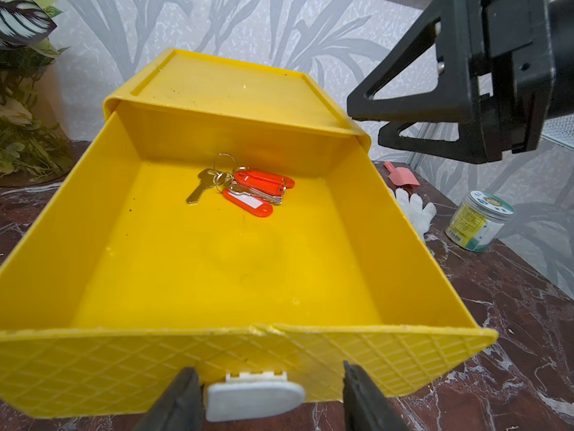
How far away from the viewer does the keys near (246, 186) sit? It's about 23.6 centimetres away.
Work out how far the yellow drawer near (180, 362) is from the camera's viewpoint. The camera is 9.3 centimetres from the yellow drawer near (180, 362).
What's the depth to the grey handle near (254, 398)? That's 10.1 centimetres.
